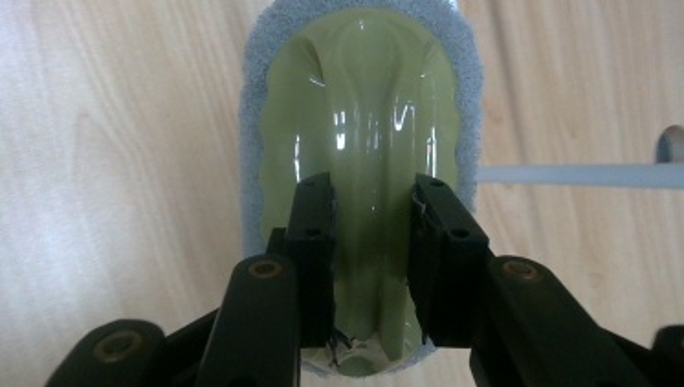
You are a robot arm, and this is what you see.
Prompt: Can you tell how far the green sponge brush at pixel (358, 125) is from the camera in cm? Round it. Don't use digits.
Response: nine centimetres

